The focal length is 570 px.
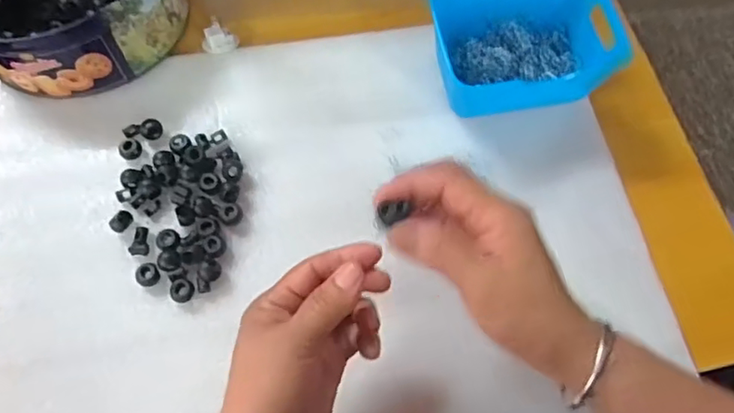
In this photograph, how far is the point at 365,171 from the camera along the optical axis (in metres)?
0.476

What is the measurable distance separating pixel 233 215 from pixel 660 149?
0.386m

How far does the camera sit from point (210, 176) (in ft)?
1.501

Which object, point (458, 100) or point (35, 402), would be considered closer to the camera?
point (35, 402)

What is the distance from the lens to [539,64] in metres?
0.506

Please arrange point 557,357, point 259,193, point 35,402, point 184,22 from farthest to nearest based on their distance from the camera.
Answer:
point 184,22 > point 259,193 > point 35,402 > point 557,357

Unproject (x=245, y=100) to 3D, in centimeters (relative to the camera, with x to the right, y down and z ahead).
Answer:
(-10.6, -9.2, 49.6)

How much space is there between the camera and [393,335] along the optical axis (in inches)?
16.58

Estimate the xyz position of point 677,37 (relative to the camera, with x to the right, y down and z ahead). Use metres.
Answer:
(0.611, -0.332, 1.119)

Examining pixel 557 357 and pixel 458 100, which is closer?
pixel 557 357

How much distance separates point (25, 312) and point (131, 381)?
0.301 ft

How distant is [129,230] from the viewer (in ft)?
1.462

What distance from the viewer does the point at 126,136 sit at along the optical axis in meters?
0.469

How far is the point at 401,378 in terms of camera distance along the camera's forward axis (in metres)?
0.417

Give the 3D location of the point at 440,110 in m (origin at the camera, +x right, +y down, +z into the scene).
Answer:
(0.065, -0.085, 0.506)

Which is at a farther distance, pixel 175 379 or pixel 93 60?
pixel 93 60

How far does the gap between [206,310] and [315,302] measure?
0.493ft

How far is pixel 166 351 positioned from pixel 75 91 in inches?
9.34

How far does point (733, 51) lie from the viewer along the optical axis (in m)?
1.169

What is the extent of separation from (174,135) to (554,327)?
13.46 inches

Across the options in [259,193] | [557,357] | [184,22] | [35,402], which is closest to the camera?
[557,357]

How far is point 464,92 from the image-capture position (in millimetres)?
495

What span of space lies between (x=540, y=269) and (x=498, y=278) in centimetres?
2.3
